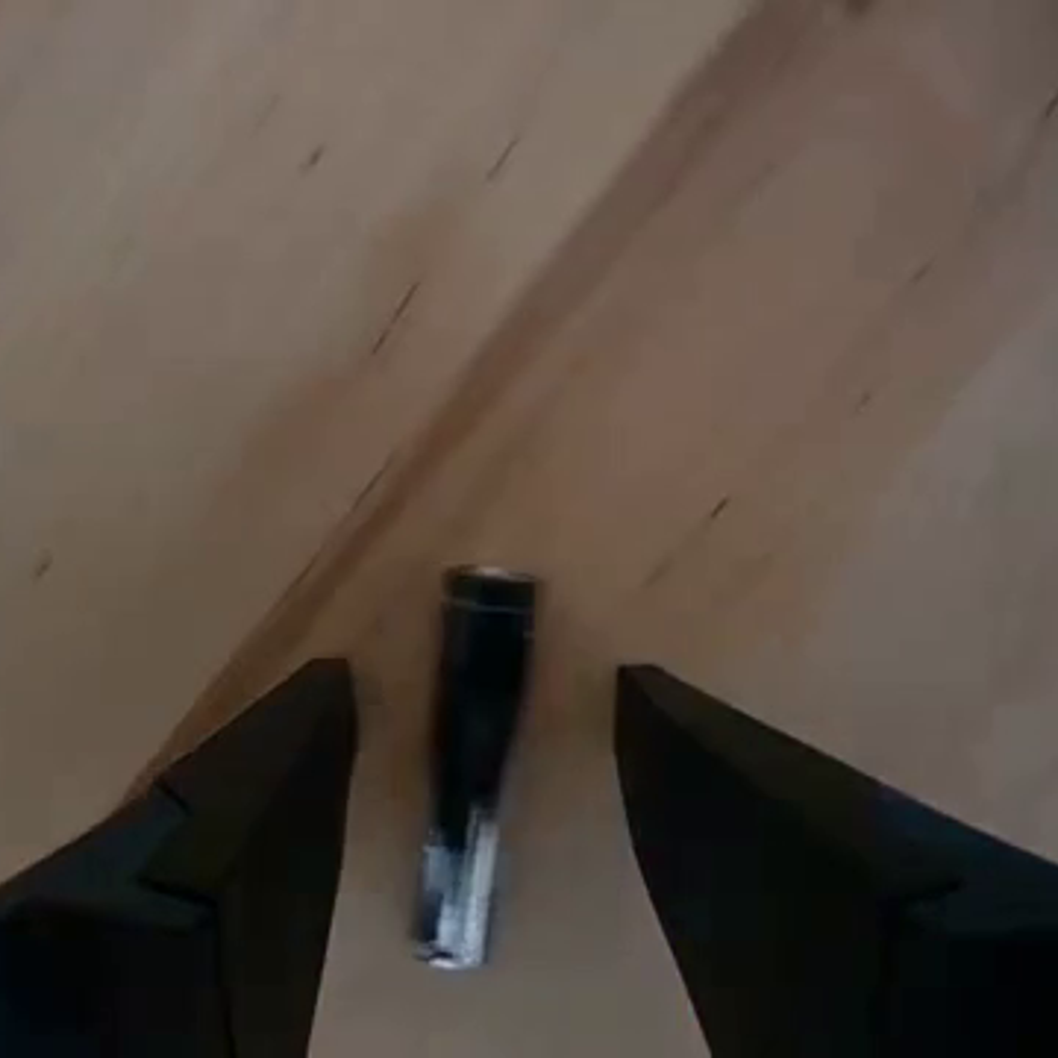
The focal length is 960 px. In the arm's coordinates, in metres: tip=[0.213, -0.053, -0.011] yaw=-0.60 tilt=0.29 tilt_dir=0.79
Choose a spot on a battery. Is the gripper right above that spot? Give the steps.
Battery: pixel (474, 759)
Going straight down, the gripper lands at: (476, 705)
Offset right in the picture ~ 0.000 m
Offset up in the picture ~ -0.005 m
Picture right, in the arm's axes = (cos(yaw), sin(yaw)) = (cos(-0.60), sin(-0.60)) = (0.825, -0.565)
Picture up, in the arm's axes = (-sin(yaw), cos(yaw)) = (0.565, 0.825)
Move = offset right * picture right + offset up * picture up = 0.000 * (0.825, -0.565) + (-0.005) * (0.565, 0.825) = (-0.003, -0.004) m
New position = tip + move = (0.213, -0.053) + (-0.003, -0.004) = (0.210, -0.057) m
Distance to move = sqrt((-0.003)**2 + (-0.004)**2) = 0.005 m
Lined up (within 0.02 m)? 0.005 < 0.02, so yes
